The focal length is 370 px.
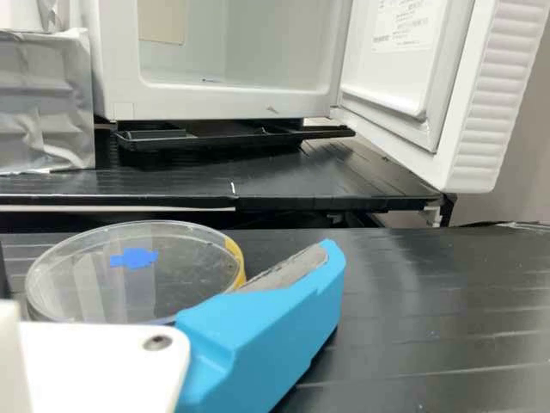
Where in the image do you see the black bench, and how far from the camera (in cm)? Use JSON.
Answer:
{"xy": [447, 319], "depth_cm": 17.0}

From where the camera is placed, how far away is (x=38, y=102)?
0.315 m

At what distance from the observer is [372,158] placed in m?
0.458

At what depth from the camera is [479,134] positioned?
0.752 feet

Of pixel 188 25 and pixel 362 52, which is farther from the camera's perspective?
pixel 188 25

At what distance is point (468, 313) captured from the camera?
175 millimetres

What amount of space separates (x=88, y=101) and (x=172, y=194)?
0.117 m

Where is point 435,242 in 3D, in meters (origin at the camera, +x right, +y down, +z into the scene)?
(0.100, 0.023, 0.242)

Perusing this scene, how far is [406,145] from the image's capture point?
0.298m

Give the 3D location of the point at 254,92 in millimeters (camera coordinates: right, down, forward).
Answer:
(-29, -138, 453)

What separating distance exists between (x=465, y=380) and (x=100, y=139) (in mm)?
440

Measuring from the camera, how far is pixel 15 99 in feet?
1.006

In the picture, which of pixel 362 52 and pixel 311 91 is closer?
pixel 362 52

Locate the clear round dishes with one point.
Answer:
(78, 279)

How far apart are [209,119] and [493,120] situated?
11.50 inches

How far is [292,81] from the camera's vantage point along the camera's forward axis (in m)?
0.576

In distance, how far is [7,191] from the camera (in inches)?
11.39

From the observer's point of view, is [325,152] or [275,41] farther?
[275,41]

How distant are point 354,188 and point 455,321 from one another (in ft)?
0.633
